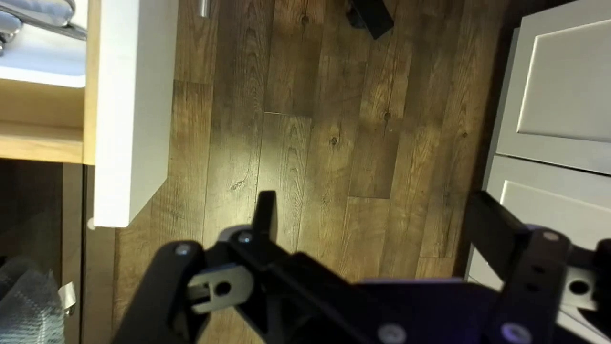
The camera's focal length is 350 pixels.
[INFO] point 581,137 camera depth: 844 mm
[INFO] point 30,157 depth (from camera): 222 mm
[INFO] point 410,110 distance to camera: 1141 mm
